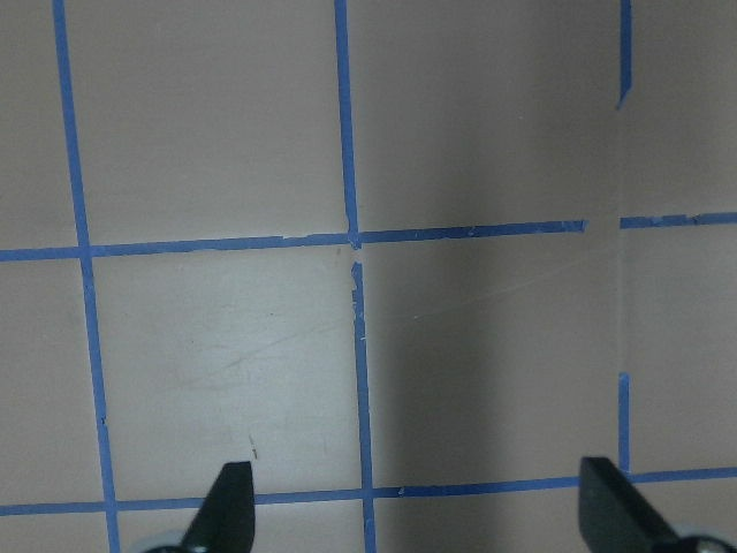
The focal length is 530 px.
Could you check if the spot at [204, 446] is closer to the camera than 0.3 m? Write 1 for yes and 0 for no.
Answer:
0
Where along the depth axis is the spot at [248, 85], counting from the camera?
Answer:
0.459 m
Compute the depth of the spot at [8, 207] in camera coordinates.
Answer:
0.468 m
Along the viewing direction, how far away is the spot at [242, 421]?
Answer:
0.491 m
